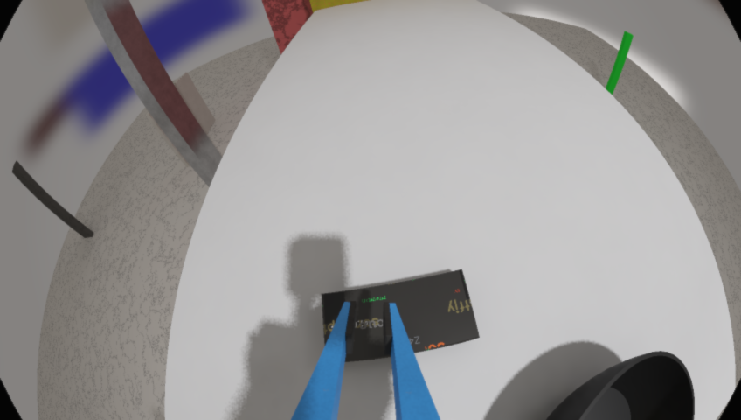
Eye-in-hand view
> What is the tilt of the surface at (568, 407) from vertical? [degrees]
12°
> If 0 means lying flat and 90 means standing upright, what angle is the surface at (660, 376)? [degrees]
78°
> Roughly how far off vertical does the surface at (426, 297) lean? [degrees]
90°
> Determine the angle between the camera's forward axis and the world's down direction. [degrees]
35°
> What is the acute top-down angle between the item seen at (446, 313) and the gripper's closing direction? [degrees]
8°
